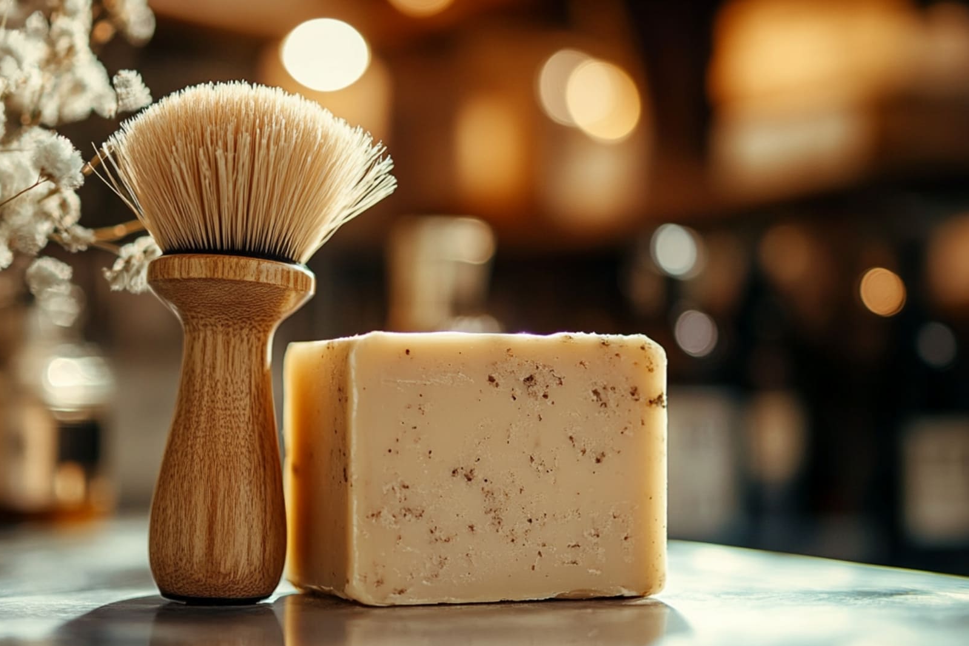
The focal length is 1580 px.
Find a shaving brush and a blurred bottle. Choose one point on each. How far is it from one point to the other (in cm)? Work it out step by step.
Shaving brush: at (233, 303), depth: about 34.2 cm
Blurred bottle: at (30, 410), depth: about 57.5 cm
Offset in the image plane: about 9.1 cm
Depth offset = 57.5 - 34.2 = 23.3 cm
Distance = sqrt(offset in the image plane^2 + depth offset^2) = sqrt(9.1^2 + 23.3^2) = 25.0 cm
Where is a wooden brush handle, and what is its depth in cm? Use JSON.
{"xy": [224, 429], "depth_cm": 34.3}
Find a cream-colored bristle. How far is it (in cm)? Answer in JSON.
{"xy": [245, 171], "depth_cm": 33.5}
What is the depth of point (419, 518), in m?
0.34
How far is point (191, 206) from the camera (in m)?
0.34
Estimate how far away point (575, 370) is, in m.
0.36
